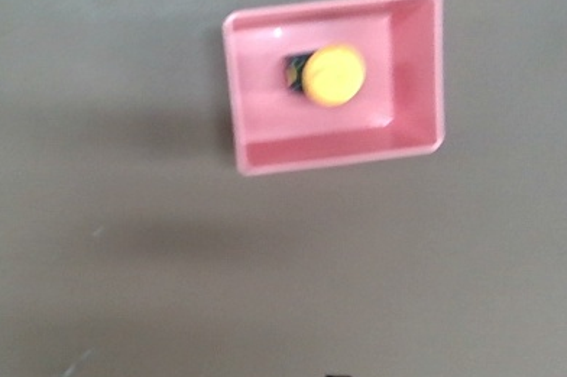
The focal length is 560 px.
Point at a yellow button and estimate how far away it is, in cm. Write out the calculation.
Pixel: (334, 71)
Edge pixels: (334, 45), (334, 106)
Apparent size = 106 - 45 = 61 px
Physical size ~ 3.9 cm
Depth = focal length * physical size / apparent size = 560 * 3.9 / 61 = 35.8 cm
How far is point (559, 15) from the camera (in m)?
0.446
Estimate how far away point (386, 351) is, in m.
0.511
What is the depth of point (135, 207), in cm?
46.4
